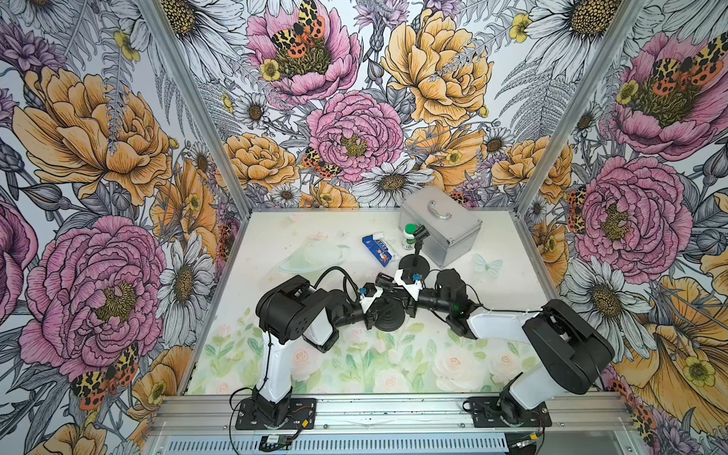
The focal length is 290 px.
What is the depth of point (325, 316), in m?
0.69
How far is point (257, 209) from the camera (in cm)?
127.4
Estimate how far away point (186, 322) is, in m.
0.88
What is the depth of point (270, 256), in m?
1.09
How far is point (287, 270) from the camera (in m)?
1.05
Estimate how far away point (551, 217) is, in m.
1.07
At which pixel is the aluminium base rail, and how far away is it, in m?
(438, 415), 0.769 m
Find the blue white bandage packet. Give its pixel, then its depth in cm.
(376, 242), 107.9 cm
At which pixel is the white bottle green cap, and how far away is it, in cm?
(408, 242), 107.2 cm
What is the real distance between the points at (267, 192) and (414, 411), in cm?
96.2
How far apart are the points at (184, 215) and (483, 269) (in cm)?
100.8
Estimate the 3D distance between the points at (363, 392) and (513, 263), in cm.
69.4
